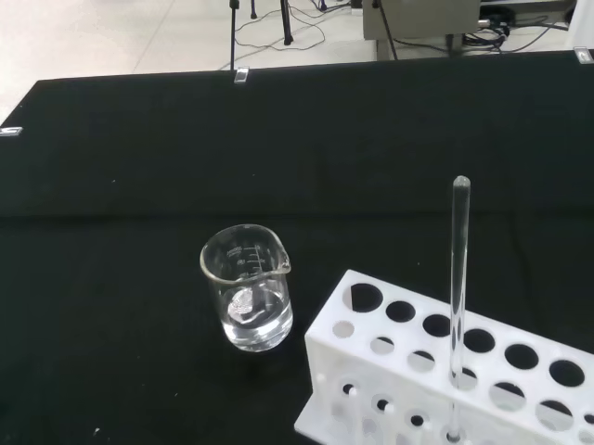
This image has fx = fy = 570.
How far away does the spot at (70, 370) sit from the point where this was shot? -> Somewhere near 515 mm.
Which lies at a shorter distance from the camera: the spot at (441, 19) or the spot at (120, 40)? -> The spot at (441, 19), I think.
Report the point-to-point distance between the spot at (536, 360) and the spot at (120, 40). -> About 2775 mm.
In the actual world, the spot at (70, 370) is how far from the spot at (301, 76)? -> I get 541 mm.
